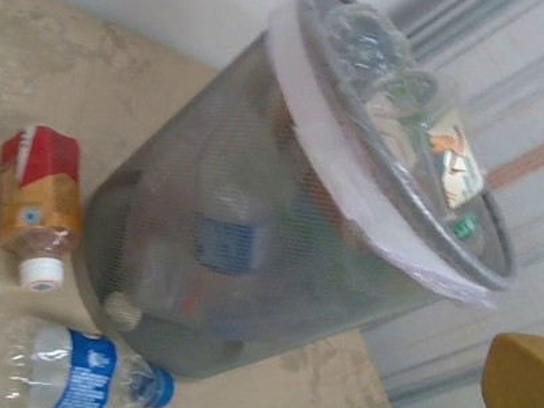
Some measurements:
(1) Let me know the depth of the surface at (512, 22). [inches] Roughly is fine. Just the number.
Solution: 31
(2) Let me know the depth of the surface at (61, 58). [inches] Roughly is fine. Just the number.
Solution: 22
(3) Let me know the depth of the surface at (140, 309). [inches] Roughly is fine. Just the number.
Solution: 16
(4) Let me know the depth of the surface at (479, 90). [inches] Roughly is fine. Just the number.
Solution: 32
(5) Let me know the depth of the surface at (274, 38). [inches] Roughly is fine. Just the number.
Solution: 13
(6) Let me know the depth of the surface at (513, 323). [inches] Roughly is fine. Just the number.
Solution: 30
